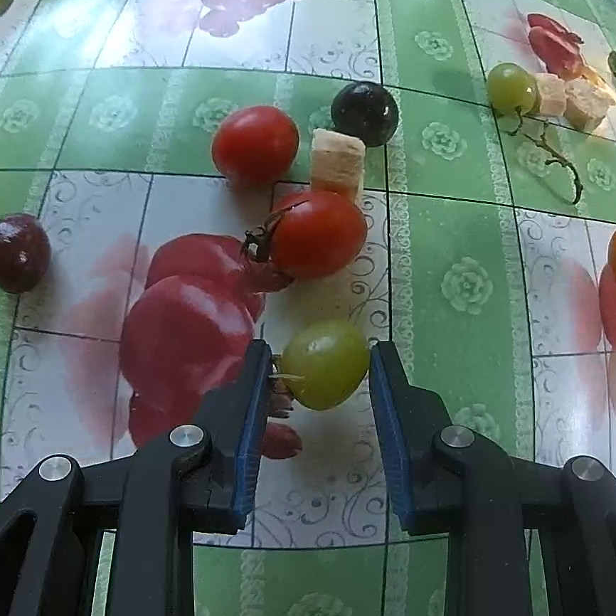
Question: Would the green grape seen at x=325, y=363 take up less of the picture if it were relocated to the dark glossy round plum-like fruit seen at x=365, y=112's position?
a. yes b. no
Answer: a. yes

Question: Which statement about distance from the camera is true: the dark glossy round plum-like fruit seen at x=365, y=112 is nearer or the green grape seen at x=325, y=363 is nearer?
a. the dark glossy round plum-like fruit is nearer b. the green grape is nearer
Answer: b. the green grape is nearer

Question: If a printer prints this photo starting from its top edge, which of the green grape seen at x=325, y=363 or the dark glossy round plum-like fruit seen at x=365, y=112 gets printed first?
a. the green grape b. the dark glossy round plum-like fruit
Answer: b. the dark glossy round plum-like fruit

